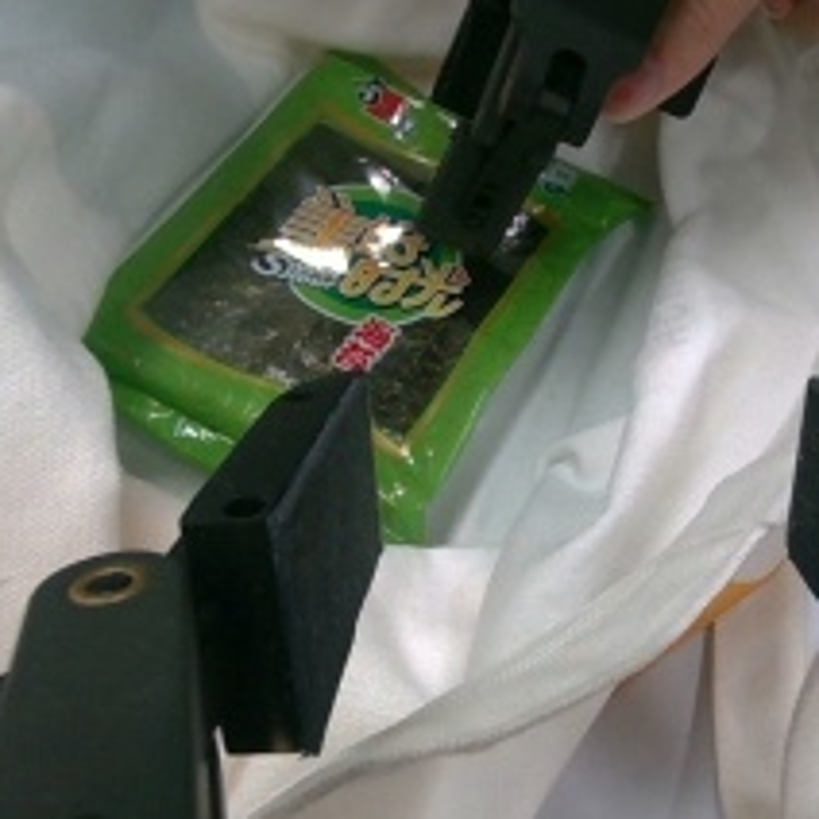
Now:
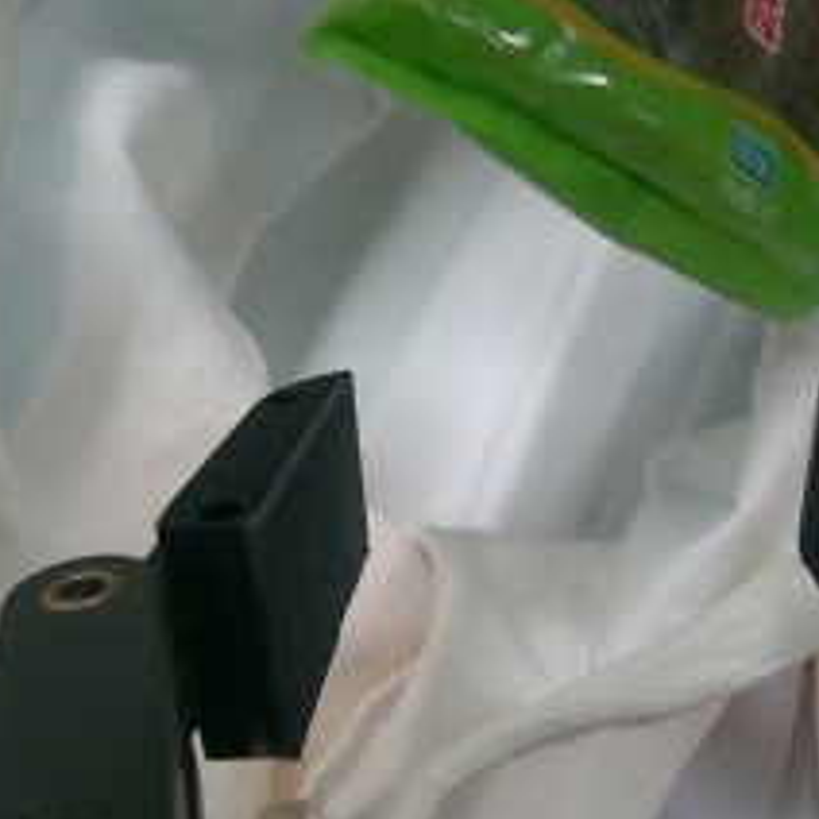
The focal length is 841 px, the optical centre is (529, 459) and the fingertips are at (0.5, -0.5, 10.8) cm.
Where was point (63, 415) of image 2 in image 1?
out of view
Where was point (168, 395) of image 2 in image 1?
out of view
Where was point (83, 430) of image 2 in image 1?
out of view
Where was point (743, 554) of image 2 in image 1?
[616, 553]
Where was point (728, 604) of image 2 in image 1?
[597, 605]
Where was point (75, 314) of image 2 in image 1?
out of view
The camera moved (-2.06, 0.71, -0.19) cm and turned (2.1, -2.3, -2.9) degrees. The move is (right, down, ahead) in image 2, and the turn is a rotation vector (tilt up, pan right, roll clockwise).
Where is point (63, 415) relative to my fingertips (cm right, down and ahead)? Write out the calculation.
Match in image 1: out of view, so can't triangulate
Depth by eye ≈ 13.5 cm
Right of the camera = (x - centre x) · depth / focal length = (63 - 529) · 13.5 / 841 = -7.5 cm
Down from the camera = (y - centre y) · depth / focal length = (415 - 459) · 13.5 / 841 = -0.7 cm
Offset = (right, down, depth) - fingertips = (-7.5, -0.7, 13.5) - (0.5, -0.5, 10.8) = (-8.0, -0.2, 2.7) cm
Would closing now pinch that exact spot? no
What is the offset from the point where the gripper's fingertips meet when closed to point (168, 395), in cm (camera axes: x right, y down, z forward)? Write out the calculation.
Match in image 1: out of view, so can't triangulate
Depth by eye ≈ 14.1 cm
Right of the camera = (x - centre x) · depth / focal length = (168 - 529) · 14.1 / 841 = -6.1 cm
Down from the camera = (y - centre y) · depth / focal length = (395 - 459) · 14.1 / 841 = -1.1 cm
Offset = (right, down, depth) - fingertips = (-6.1, -1.1, 14.1) - (0.5, -0.5, 10.8) = (-6.6, -0.6, 3.3) cm
Would closing now pinch that exact spot? no
